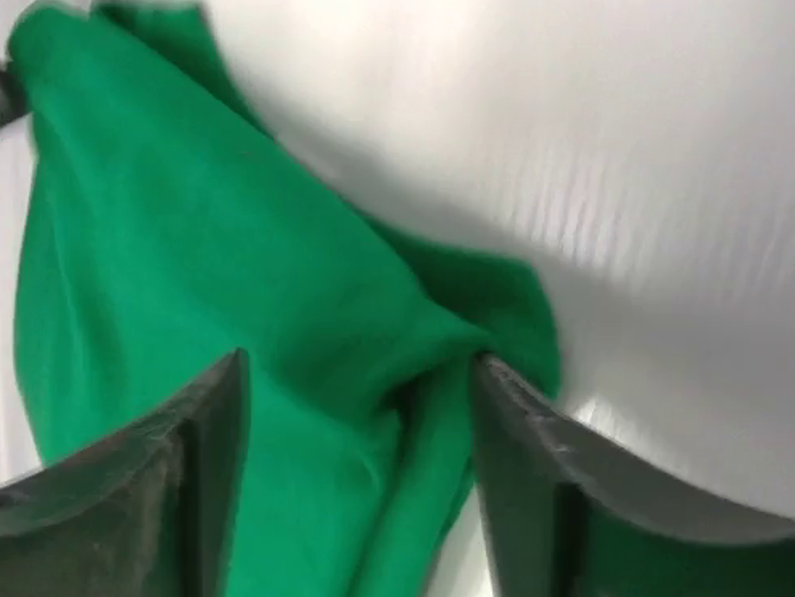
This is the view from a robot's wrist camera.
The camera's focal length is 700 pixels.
Is the gripper going to be short of the cloth seen at [198, 255] even after moving 92 millimetres in the direction it points?
Nope.
The cloth seen at [198, 255] is to the right of the end effector, true?
Nope.
